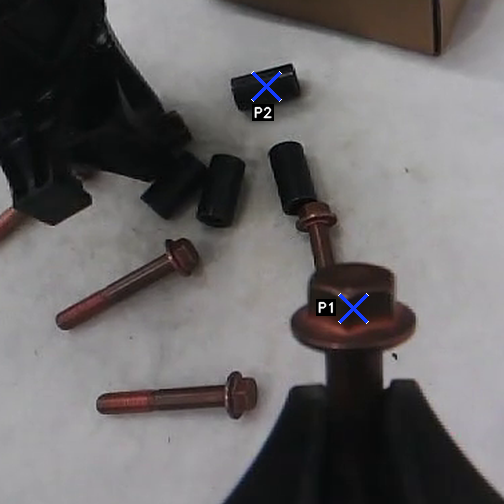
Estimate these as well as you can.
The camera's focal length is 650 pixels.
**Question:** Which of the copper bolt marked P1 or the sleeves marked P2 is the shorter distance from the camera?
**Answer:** copper bolt

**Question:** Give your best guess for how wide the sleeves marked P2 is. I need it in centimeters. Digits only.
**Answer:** 1.6

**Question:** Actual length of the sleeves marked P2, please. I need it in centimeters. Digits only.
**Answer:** 3.2

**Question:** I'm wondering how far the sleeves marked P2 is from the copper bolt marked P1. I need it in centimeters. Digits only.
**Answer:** 23.8

